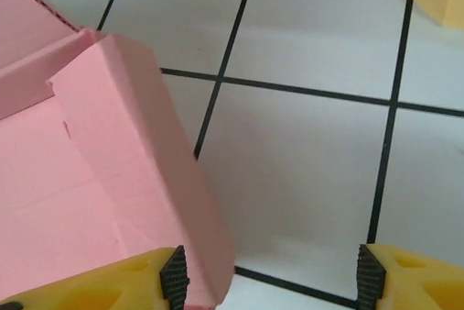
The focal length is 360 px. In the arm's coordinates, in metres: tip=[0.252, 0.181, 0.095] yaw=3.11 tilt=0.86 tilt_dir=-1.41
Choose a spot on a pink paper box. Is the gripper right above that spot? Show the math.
Pink paper box: at (40, 145)
Going straight down, the gripper lands at: (310, 269)
Gap right in the picture ≈ -0.115 m
Gap up in the picture ≈ 0.053 m
Picture right, in the arm's axes = (cos(yaw), sin(yaw)) = (cos(3.11), sin(3.11)) = (-1.000, 0.032)
Picture up, in the arm's axes = (-sin(yaw), cos(yaw)) = (-0.032, -1.000)
Move = gap right × picture right + gap up × picture up = -0.115 × (-1.000, 0.032) + 0.053 × (-0.032, -1.000) = (0.113, -0.057) m
New position = tip + move = (0.252, 0.181) + (0.113, -0.057) = (0.365, 0.124) m
Distance to move = √(0.113² + (-0.057)²) = 0.127 m
Lined up (within 0.02 m)? 0.127 ≥ 0.02, so no
